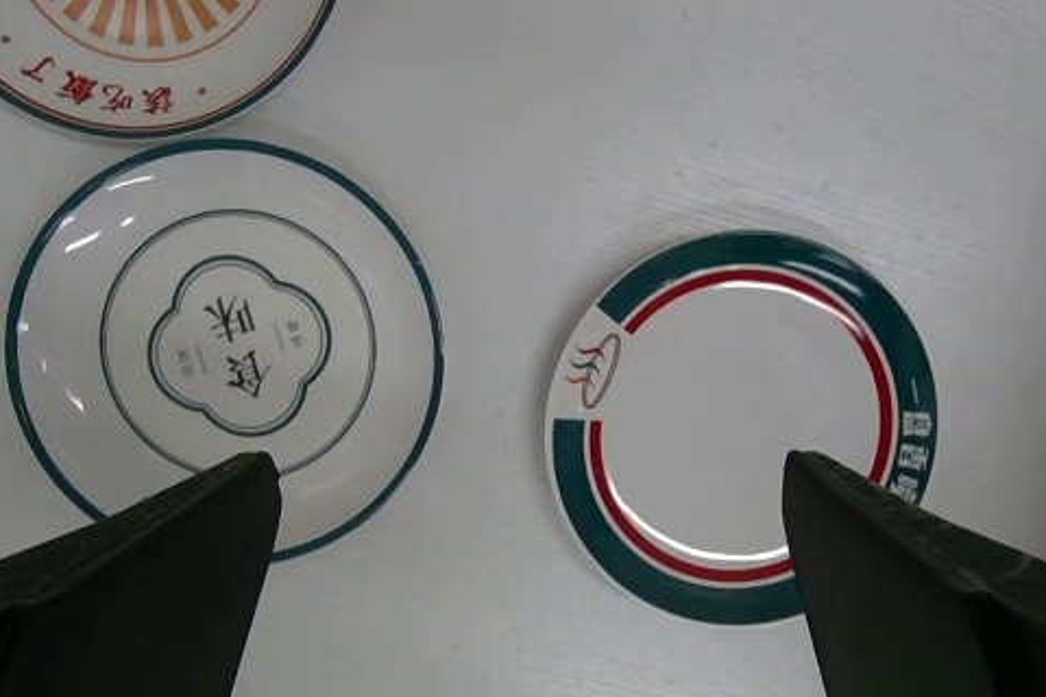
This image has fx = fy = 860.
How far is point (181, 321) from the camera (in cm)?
36.7
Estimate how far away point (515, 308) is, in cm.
38.0
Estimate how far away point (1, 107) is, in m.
0.355
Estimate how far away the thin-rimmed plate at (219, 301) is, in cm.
35.9
